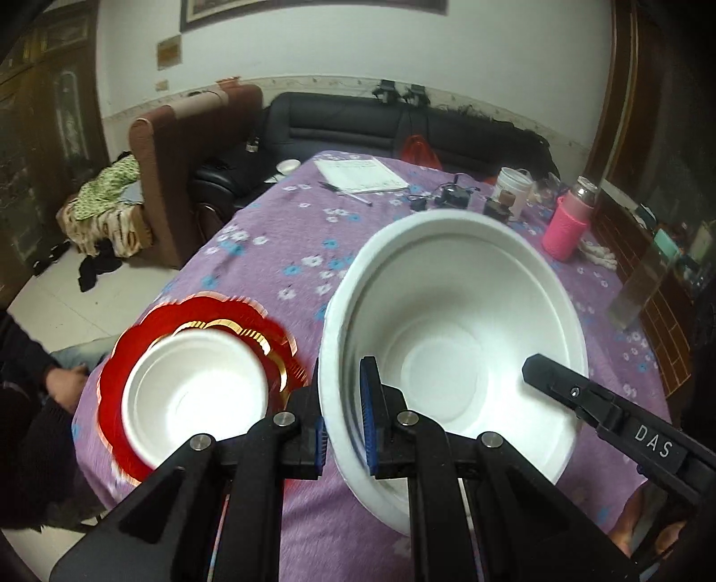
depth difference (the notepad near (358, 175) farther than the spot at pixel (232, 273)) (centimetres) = 26
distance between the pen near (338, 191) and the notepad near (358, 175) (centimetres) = 10
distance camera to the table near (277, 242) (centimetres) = 41
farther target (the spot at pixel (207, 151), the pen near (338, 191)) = spot at pixel (207, 151)
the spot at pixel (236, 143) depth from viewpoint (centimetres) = 140
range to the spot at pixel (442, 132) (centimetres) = 128
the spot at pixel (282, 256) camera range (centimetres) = 39
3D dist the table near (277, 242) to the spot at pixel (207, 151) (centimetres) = 122
